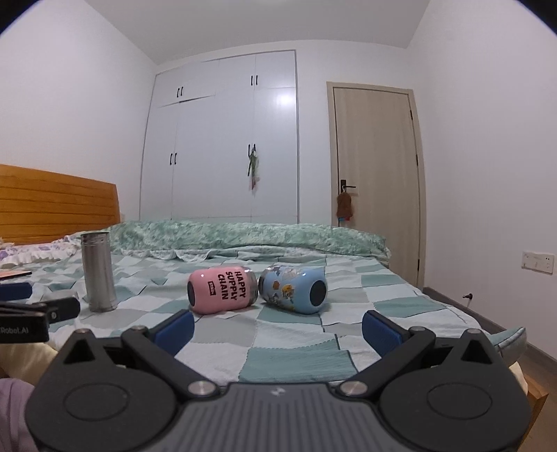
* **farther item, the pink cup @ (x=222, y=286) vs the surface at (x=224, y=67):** the surface at (x=224, y=67)
